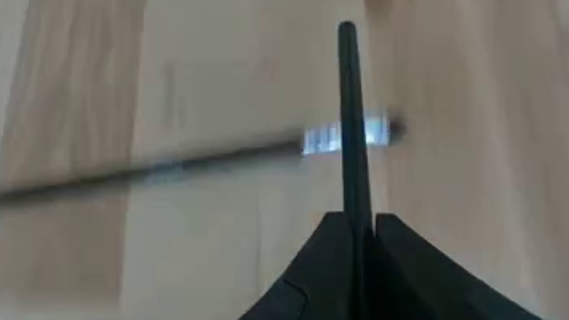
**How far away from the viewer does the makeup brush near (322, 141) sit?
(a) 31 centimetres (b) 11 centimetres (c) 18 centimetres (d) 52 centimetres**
(c)

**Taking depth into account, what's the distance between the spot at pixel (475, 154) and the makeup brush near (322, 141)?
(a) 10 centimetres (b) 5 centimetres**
(b)

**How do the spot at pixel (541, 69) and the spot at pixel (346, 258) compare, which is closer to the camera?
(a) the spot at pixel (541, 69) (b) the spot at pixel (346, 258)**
(b)

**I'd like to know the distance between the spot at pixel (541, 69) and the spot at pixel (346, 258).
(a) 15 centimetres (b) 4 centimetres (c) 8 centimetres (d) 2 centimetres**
(a)

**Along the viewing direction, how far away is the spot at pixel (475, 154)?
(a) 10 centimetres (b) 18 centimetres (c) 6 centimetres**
(b)

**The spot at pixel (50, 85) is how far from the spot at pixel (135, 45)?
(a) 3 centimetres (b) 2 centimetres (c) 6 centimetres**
(a)

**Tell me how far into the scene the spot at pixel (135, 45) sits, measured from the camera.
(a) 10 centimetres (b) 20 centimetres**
(b)

